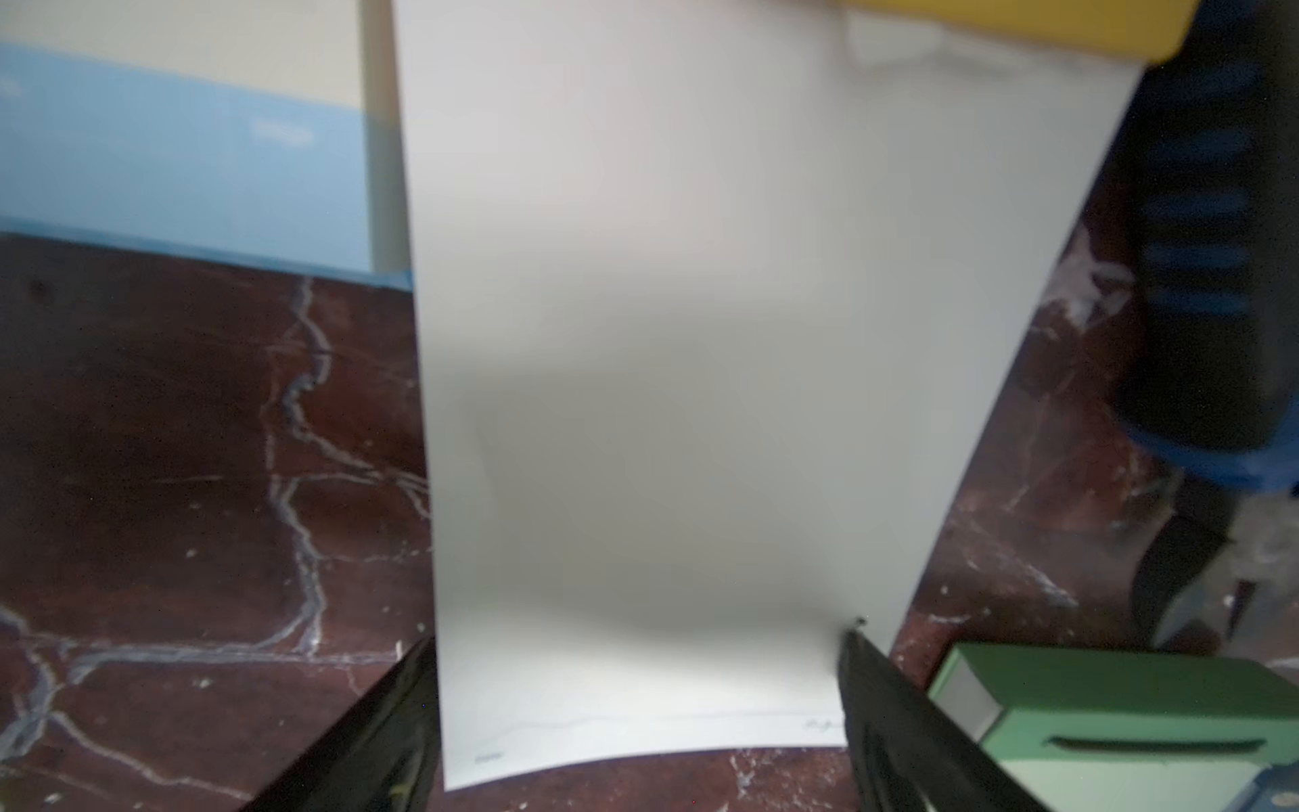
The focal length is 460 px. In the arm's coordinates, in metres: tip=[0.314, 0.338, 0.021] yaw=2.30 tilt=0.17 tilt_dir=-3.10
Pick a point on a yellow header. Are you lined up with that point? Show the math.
Yellow header: at (1157, 29)
Where the gripper would land: (637, 625)
Gap right in the picture ~ 0.060 m
Gap up in the picture ~ 0.100 m
Picture right, in the arm's axes = (cos(yaw), sin(yaw)) = (cos(2.30), sin(2.30)) = (-0.666, 0.746)
Picture up, in the arm's axes = (-sin(yaw), cos(yaw)) = (-0.746, -0.666)
Move = gap right * picture right + gap up * picture up = 0.060 * (-0.666, 0.746) + 0.100 * (-0.746, -0.666) = (-0.115, -0.022) m
New position = tip + move = (0.314, 0.338) + (-0.115, -0.022) = (0.199, 0.316) m
Distance to move = sqrt((-0.115)**2 + (-0.022)**2) = 0.117 m
Lined up (within 0.02 m)? 0.117 >= 0.02, so no
